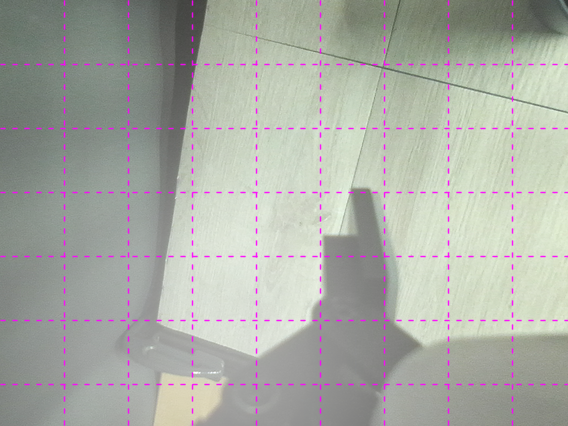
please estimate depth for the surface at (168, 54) 48.5 centimetres
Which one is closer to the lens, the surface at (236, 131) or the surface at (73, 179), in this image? the surface at (73, 179)
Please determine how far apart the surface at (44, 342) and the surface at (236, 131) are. 22.7 centimetres
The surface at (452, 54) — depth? 42.3 centimetres
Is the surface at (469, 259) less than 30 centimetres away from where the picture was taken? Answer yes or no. no
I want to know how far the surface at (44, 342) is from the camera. 42.8 centimetres
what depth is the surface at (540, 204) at 43.3 centimetres
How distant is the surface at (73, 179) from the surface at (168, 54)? 14.2 centimetres
